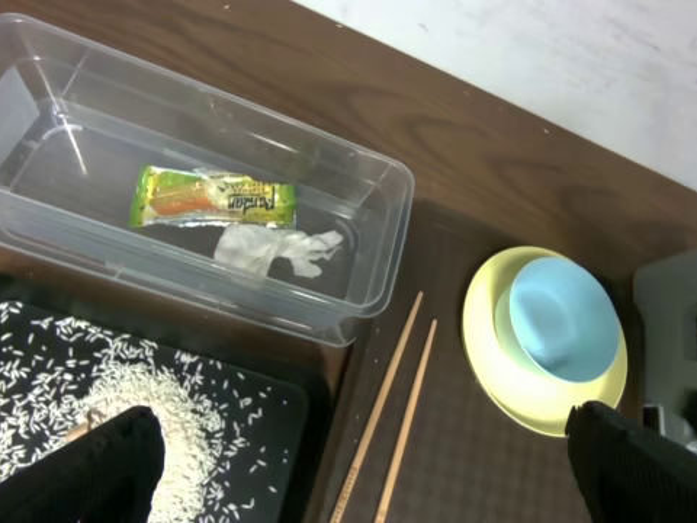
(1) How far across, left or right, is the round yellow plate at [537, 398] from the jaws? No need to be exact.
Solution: Right: 7 inches
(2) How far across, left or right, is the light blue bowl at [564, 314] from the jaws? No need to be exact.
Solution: Right: 8 inches
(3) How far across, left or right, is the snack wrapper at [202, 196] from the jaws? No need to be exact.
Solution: Left: 5 inches
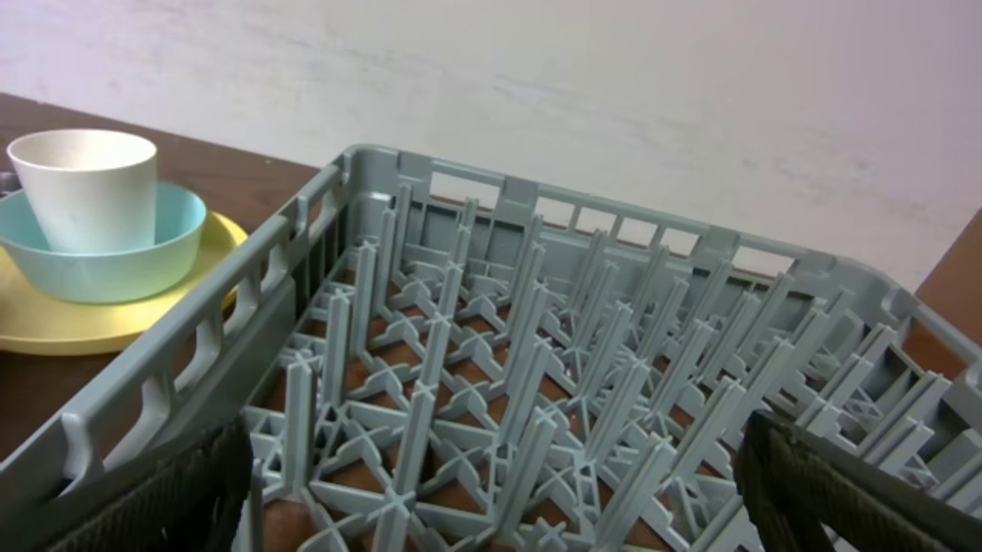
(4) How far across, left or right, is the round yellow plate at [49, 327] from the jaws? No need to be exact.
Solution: Left: 10 inches
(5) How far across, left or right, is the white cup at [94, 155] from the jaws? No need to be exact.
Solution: Left: 11 inches
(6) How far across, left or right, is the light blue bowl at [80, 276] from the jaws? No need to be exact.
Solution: Left: 10 inches
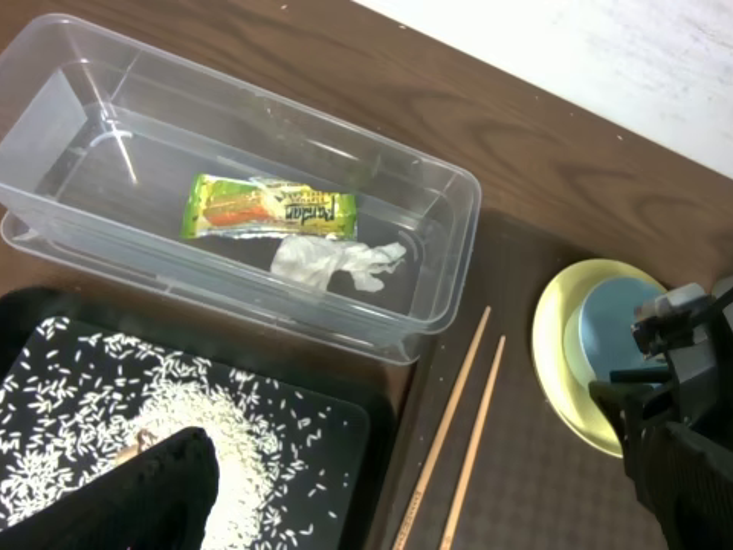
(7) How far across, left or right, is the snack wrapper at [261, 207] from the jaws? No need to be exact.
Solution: Left: 5 inches
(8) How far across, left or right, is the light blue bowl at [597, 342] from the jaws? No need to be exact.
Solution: Right: 6 inches
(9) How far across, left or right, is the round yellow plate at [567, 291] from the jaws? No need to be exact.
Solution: Right: 5 inches
